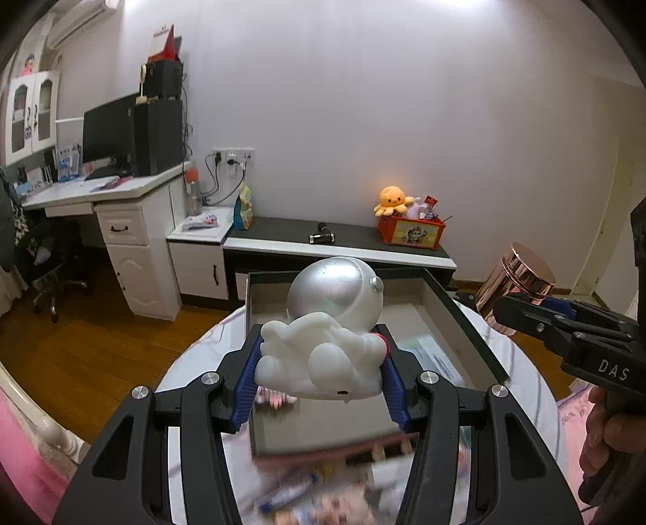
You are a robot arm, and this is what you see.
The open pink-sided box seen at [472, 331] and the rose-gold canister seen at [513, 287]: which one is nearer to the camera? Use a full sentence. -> Comparing how far the open pink-sided box seen at [472, 331] and the rose-gold canister seen at [513, 287] are from the camera, the nearer is the rose-gold canister.
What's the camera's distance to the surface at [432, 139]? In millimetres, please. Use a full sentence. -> The surface at [432, 139] appears at a camera distance of 1153 millimetres.
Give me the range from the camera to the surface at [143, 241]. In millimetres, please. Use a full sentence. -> The surface at [143, 241] has a depth from the camera of 881 millimetres.
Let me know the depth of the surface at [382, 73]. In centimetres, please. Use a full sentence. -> The surface at [382, 73] appears at a camera distance of 96 centimetres.
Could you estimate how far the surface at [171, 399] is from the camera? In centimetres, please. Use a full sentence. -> From the viewpoint of this photo, the surface at [171, 399] is 7 centimetres away.
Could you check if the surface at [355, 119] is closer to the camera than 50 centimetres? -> Nope
